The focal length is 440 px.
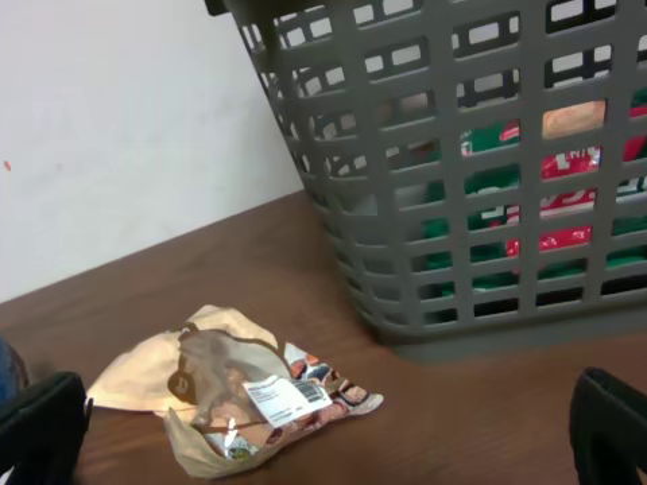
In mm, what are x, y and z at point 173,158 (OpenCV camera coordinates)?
(-201, -112, 571)

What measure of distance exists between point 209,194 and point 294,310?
27.1cm

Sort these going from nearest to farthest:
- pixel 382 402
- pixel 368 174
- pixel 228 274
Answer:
pixel 368 174, pixel 382 402, pixel 228 274

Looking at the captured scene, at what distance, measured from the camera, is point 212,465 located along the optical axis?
24.6 centimetres

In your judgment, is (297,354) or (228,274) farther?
(228,274)

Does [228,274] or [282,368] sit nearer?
[282,368]

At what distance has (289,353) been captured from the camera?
1.155ft

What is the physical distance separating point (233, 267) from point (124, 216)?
0.647 feet

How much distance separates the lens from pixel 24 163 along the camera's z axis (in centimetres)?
51.9

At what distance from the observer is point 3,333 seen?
502mm

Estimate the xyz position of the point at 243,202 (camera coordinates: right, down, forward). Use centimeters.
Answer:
(-11.7, -5.7, 62.6)

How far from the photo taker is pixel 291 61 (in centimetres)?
19.4

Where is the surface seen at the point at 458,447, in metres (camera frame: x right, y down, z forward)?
(0.079, 0.121, 0.261)

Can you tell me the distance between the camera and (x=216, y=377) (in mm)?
293

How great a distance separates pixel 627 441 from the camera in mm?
75

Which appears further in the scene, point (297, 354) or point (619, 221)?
point (297, 354)

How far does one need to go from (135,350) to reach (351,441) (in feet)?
0.573

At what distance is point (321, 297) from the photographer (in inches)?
16.38

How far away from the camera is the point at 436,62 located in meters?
0.190

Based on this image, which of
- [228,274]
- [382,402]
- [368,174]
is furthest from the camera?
[228,274]

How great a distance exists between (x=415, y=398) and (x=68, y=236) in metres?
0.504

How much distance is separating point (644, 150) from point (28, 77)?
23.11 inches

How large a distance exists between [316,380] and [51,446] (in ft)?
0.816
